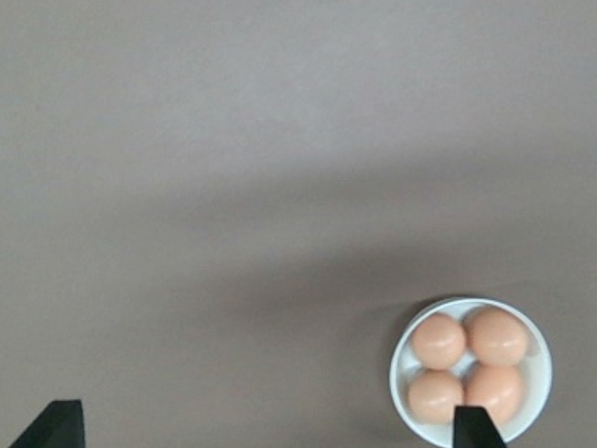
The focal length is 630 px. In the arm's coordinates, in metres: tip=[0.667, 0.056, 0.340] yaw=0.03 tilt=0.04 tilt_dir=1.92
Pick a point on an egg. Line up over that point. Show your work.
Egg: at (438, 336)
Where the gripper would land: (304, 231)
Offset right in the image ≈ 0.099 m
Offset up in the image ≈ -0.073 m
Image right, in the arm's axes = (cos(yaw), sin(yaw)) = (cos(0.03), sin(0.03)) = (1.000, 0.030)
Image up, in the arm's axes = (-sin(yaw), cos(yaw)) = (-0.030, 1.000)
Move = offset right · image right + offset up · image up = 0.099 · (1.000, 0.030) + (-0.073) · (-0.030, 1.000) = (0.101, -0.070) m
Target = tip + move = (0.667, 0.056) + (0.101, -0.070) = (0.768, -0.014) m
Length of the move = √(0.101² + (-0.070)²) = 0.123 m
Lined up before the move (within 0.02 m)? 0.123 ≥ 0.02, so no
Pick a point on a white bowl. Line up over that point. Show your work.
White bowl: at (536, 366)
Where the gripper would land: (304, 231)
Offset right in the image ≈ 0.177 m
Offset up in the image ≈ -0.102 m
Image right, in the arm's axes = (cos(yaw), sin(yaw)) = (cos(0.03), sin(0.03)) = (1.000, 0.030)
Image up, in the arm's axes = (-sin(yaw), cos(yaw)) = (-0.030, 1.000)
Move = offset right · image right + offset up · image up = 0.177 · (1.000, 0.030) + (-0.102) · (-0.030, 1.000) = (0.180, -0.097) m
Target = tip + move = (0.667, 0.056) + (0.180, -0.097) = (0.847, -0.041) m
Length of the move = √(0.180² + (-0.097)²) = 0.204 m
Lined up before the move (within 0.02 m)? 0.204 ≥ 0.02, so no
